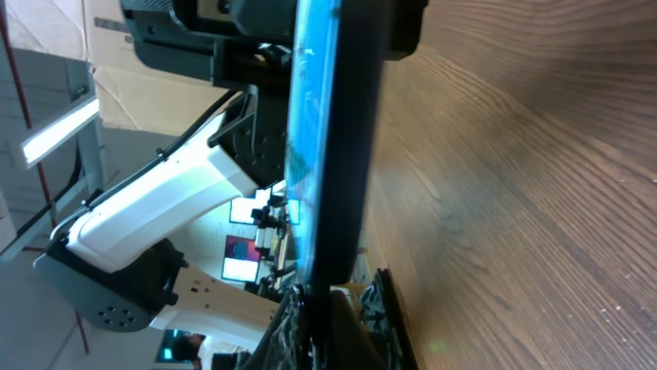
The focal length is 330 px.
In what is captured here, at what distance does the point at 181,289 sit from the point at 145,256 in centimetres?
5.1

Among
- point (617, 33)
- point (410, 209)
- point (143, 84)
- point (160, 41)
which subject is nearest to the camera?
point (160, 41)

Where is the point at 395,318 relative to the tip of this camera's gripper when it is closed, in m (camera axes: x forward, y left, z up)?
(0.440, -0.113, -0.182)

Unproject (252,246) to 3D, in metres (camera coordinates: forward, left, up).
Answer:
(3.269, 0.721, -0.615)

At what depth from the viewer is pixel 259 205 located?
3.046 metres

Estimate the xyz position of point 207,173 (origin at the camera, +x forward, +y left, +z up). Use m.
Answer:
(0.253, 0.089, 0.008)

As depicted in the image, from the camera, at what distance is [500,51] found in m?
0.387

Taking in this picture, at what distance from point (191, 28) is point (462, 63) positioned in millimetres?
424

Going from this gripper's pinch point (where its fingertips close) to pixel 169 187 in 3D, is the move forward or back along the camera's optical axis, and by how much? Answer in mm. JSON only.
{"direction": "forward", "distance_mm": 171}

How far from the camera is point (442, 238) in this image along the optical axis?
0.452 metres

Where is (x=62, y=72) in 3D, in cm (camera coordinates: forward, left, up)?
(303.6, 242.5, 102.0)

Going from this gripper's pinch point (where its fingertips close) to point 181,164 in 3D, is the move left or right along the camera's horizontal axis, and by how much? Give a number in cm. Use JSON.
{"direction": "left", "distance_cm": 11.2}

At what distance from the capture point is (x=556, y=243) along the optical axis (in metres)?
0.279

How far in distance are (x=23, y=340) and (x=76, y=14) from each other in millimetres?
4108

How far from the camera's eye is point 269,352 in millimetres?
61

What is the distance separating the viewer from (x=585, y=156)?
0.867 ft

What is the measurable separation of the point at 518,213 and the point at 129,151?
4.286 meters

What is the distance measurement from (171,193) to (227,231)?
3.355 meters

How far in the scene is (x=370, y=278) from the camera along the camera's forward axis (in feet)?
2.310

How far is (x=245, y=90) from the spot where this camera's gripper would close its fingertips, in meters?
0.163

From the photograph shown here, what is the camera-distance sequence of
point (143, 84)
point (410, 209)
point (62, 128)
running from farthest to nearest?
1. point (62, 128)
2. point (143, 84)
3. point (410, 209)

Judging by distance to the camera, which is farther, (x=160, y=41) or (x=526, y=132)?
(x=526, y=132)

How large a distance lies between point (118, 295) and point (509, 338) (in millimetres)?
374

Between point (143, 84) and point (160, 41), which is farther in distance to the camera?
point (143, 84)

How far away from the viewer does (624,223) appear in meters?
0.229

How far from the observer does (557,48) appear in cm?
30.7

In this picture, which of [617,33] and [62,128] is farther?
[62,128]
